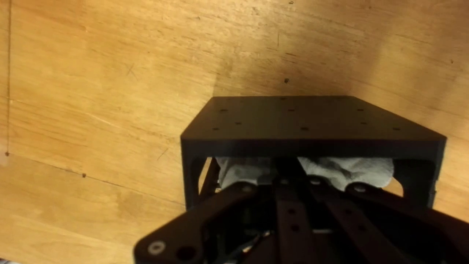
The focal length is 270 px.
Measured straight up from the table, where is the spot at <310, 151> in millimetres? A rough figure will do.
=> ~137 mm.
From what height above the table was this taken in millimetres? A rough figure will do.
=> ~265 mm.
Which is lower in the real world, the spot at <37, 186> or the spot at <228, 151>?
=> The spot at <37, 186>.
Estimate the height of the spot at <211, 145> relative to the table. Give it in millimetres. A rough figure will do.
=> ~140 mm.
